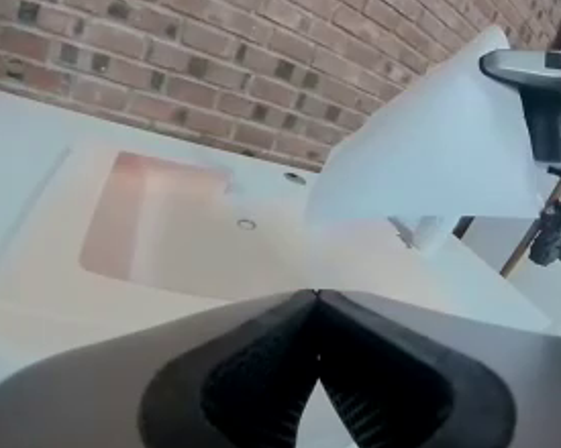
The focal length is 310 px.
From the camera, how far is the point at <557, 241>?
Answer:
75.7 centimeters
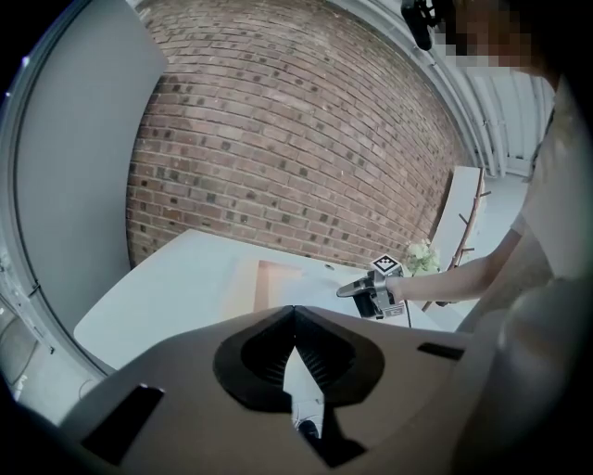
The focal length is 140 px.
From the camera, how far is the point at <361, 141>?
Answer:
63.2 centimeters
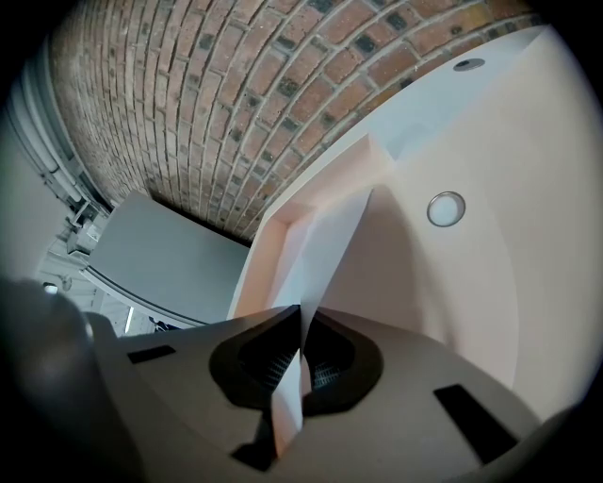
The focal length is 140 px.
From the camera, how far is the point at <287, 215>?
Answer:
22.9 centimeters
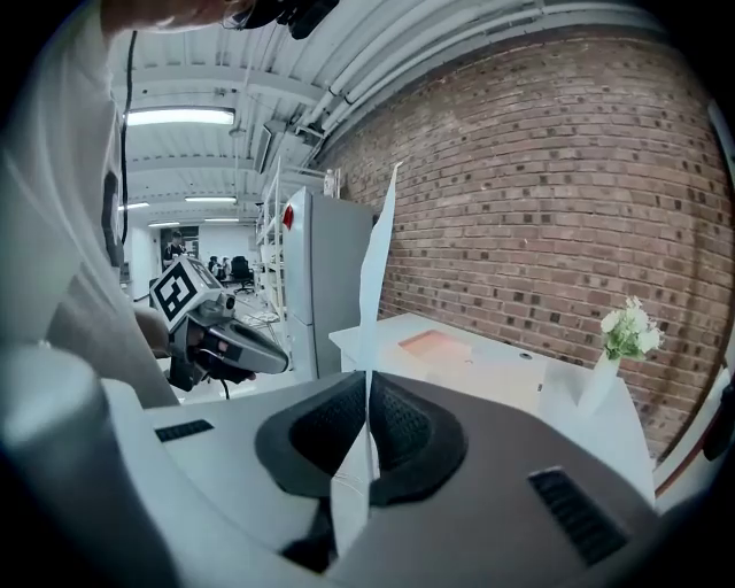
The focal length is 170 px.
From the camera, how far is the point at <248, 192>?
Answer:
407.4 centimeters
